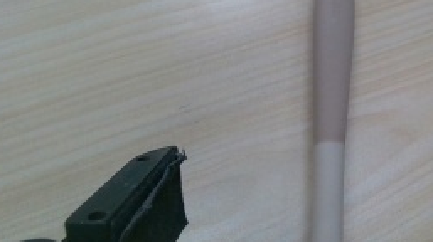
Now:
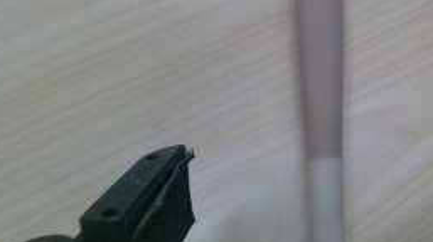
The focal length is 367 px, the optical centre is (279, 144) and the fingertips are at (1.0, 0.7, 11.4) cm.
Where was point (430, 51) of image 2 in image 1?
[427, 70]
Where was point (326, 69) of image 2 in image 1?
[335, 73]
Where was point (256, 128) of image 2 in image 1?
[270, 117]
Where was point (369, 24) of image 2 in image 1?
[375, 43]
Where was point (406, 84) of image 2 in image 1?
[404, 95]
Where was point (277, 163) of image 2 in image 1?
[285, 148]
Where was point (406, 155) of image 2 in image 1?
[401, 153]
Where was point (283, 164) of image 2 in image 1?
[292, 148]
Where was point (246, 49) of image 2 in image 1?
[267, 52]
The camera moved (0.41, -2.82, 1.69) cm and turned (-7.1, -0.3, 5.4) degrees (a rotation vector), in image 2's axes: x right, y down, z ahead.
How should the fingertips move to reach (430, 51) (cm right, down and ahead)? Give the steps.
Same point in image 1: (427, 70)
Lens distortion: small
Corrected for the turn = (427, 70) rotated by (7.1, 0.3, -5.4) degrees = (425, 7)
Disparity in y = 7 − 51 = -44 px
Pixels from centre = 7 − 144 = -137 px
Depth = (focal length × move down − pixels from centre × move ahead) ÷ disparity = (367 × (-2.82) − (-137) × 1.69) ÷ (-44) = (-1034.94 − (-231.53)) ÷ (-44) = -803.41 ÷ (-44) = 18.3 cm
Right of the camera = (x − centre x) × depth ÷ focal length = (430 − 279) × 18.3 ÷ 367 = 7.5 cm
Down from the camera = (y − centre y) × depth ÷ focal length = (51 − 144) × 18.3 ÷ 367 = -4.6 cm
From the fingertips = (right, down, depth) − fingertips = (7.5, -4.6, 18.3) − (1.0, 0.7, 11.4) = (6.5, -5.3, 6.9) cm
Is that point where the fingertips would close? no
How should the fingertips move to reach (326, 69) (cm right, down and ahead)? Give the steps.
Same point in image 1: (335, 73)
Lens distortion: small
Corrected for the turn = (335, 73) rotated by (7.1, 0.3, -5.4) degrees = (330, 19)
Disparity in y = 19 − 69 = -50 px
Pixels from centre = 19 − 144 = -125 px
Depth = (focal length × move down − pixels from centre × move ahead) ÷ disparity = (367 × (-2.82) − (-125) × 1.69) ÷ (-50) = (-1034.94 − (-211.25)) ÷ (-50) = -823.69 ÷ (-50) = 16.5 cm
Right of the camera = (x − centre x) × depth ÷ focal length = (326 − 279) × 16.5 ÷ 367 = 2.1 cm
Down from the camera = (y − centre y) × depth ÷ focal length = (69 − 144) × 16.5 ÷ 367 = -3.4 cm
From the fingertips = (right, down, depth) − fingertips = (2.1, -3.4, 16.5) − (1.0, 0.7, 11.4) = (1.1, -4.1, 5.1) cm
Is that point where the fingertips would close? no
